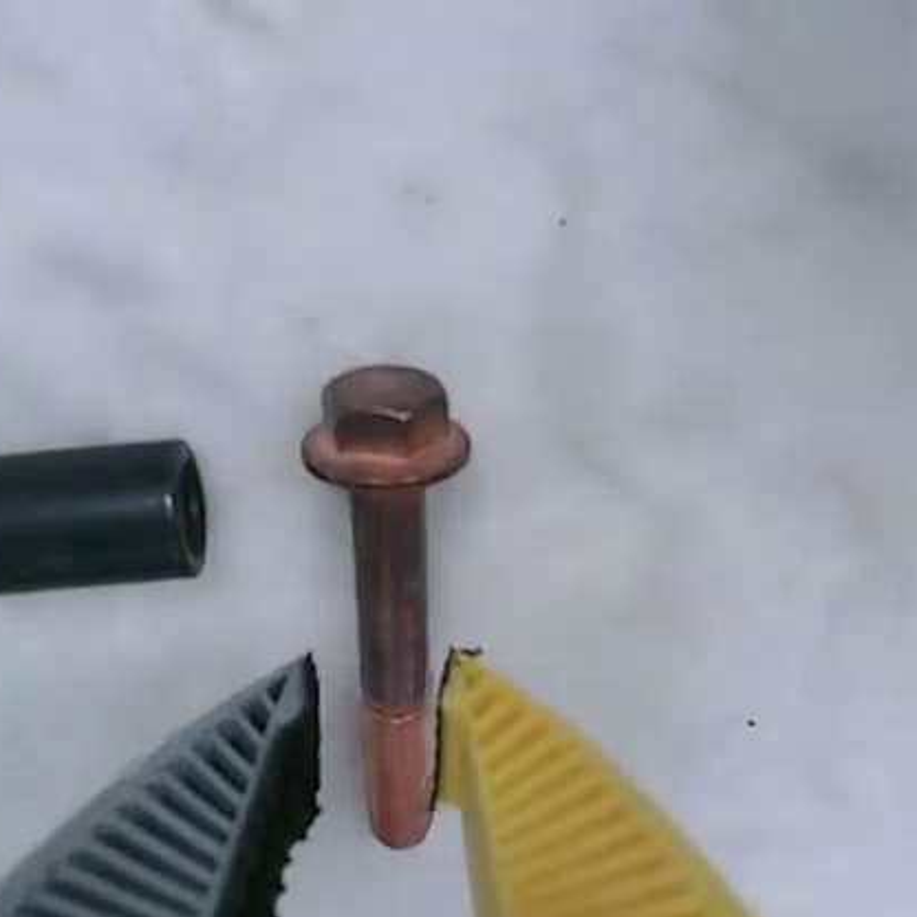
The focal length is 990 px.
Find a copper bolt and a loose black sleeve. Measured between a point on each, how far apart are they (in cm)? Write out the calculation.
Copper bolt: at (391, 598), depth ≈ 12.7 cm
Loose black sleeve: at (47, 519), depth ≈ 12.4 cm
Difference across the image ≈ 4.4 cm
Depth difference = 12.7 - 12.4 = 0.3 cm
Distance = √(difference across the image² + depth difference²) = √(4.4² + 0.3²) = 4.4 cm
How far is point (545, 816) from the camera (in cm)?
9.7
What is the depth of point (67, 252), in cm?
12.6
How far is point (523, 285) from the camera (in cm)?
12.7
